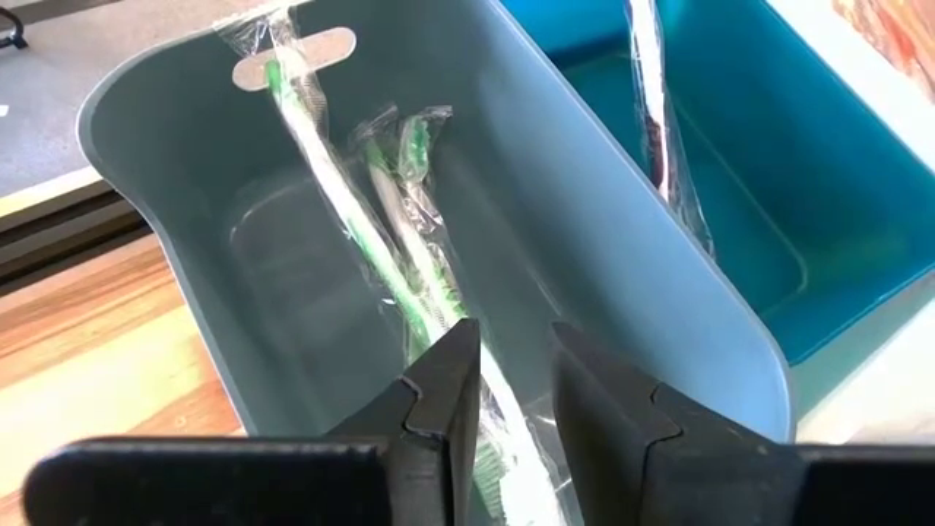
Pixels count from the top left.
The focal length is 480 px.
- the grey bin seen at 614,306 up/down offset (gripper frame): 2.3 cm down.
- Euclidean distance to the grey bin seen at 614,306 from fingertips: 9.1 cm.
